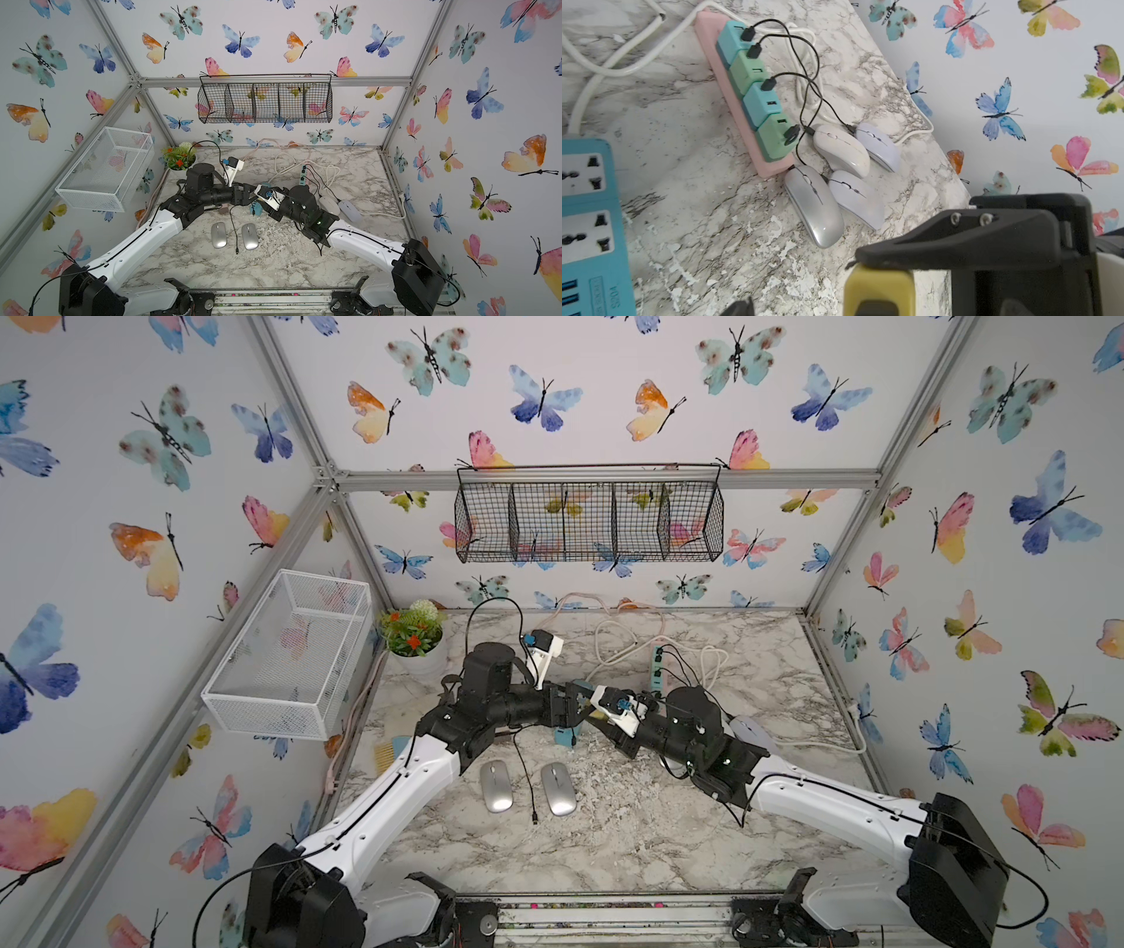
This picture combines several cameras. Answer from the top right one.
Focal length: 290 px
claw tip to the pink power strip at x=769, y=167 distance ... 29.1cm
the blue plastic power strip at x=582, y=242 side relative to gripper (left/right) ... left
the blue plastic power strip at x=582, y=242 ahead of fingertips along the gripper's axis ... 10.5cm
